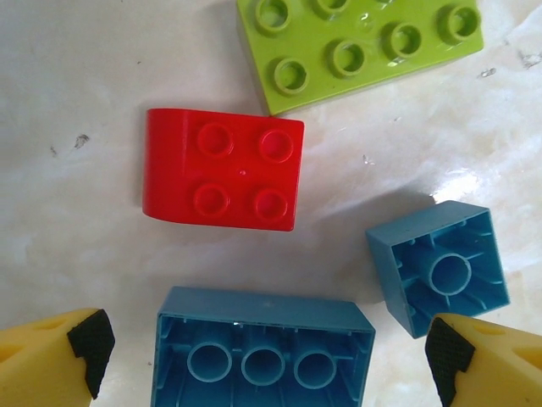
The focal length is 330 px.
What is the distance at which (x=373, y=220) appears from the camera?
118mm

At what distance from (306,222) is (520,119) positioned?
3.30 inches

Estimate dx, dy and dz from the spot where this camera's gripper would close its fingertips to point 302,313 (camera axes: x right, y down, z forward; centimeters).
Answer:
(1.1, 0.0, 1.4)

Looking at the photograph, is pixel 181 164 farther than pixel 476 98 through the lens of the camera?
No

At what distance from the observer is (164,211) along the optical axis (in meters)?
0.096

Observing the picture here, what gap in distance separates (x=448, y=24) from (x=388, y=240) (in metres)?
0.062

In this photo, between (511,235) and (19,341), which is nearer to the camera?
(19,341)

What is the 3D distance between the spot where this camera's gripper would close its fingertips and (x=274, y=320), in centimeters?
0.7

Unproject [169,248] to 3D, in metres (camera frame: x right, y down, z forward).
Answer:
(-0.033, 0.014, 0.114)

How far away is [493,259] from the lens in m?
0.101

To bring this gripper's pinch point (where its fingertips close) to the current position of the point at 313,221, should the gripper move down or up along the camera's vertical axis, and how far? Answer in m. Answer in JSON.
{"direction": "up", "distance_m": 0.029}

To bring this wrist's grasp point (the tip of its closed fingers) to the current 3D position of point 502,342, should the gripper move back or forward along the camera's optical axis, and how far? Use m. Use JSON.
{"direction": "back", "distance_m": 0.021}

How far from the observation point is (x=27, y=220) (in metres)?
0.109

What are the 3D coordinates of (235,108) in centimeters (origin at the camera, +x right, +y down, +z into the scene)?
(-1.0, -3.2, 10.9)

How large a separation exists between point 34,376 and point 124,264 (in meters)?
0.051

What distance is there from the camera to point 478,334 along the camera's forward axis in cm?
7.7

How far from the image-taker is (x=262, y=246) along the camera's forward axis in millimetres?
117

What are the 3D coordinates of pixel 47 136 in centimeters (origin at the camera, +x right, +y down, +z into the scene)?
(-7.0, -2.2, 10.6)

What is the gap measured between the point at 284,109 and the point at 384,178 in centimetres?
4.7

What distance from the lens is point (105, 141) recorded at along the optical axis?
10.7 centimetres

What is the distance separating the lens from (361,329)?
0.331 ft

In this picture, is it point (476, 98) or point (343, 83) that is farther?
point (476, 98)

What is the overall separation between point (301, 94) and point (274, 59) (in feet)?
0.038

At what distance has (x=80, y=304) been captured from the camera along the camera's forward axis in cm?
11.5

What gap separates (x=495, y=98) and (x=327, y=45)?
6.8cm
